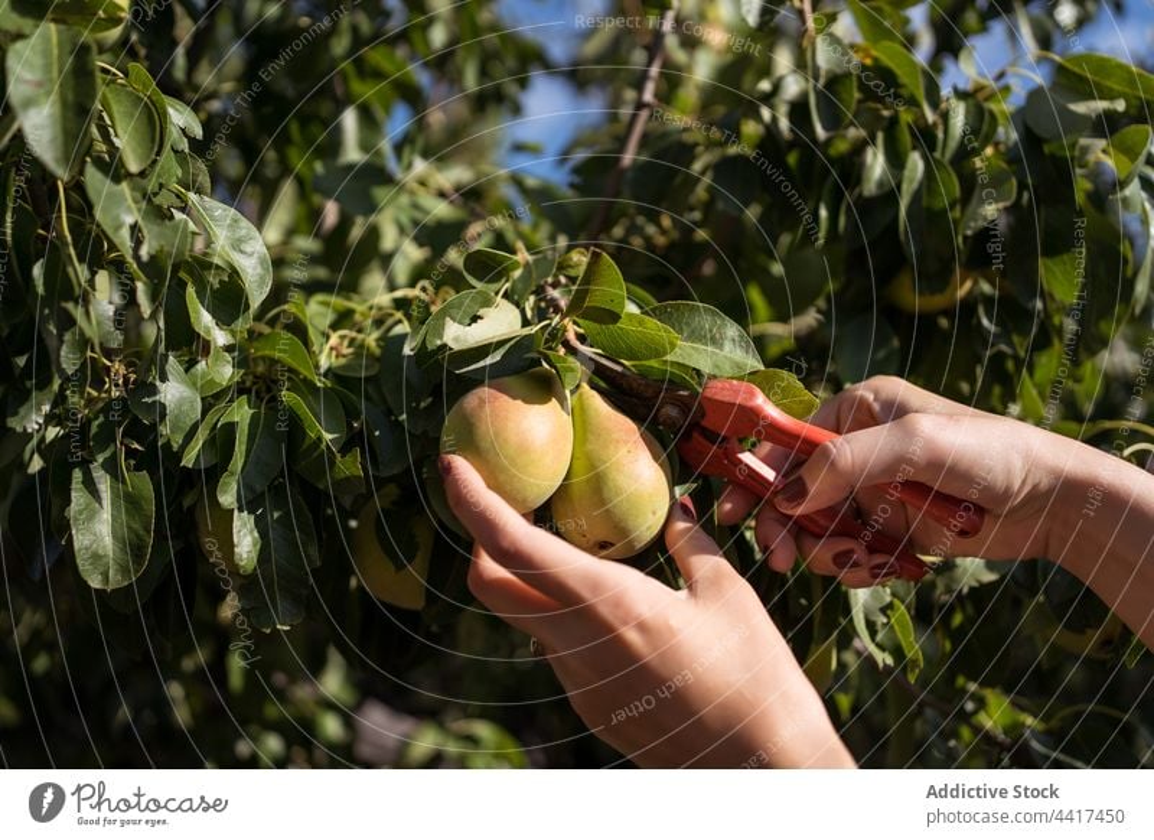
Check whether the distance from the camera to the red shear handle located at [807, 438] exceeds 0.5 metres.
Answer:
Yes
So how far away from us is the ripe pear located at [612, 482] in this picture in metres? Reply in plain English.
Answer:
Roughly 0.757 metres.
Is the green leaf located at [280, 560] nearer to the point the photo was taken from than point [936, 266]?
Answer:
Yes
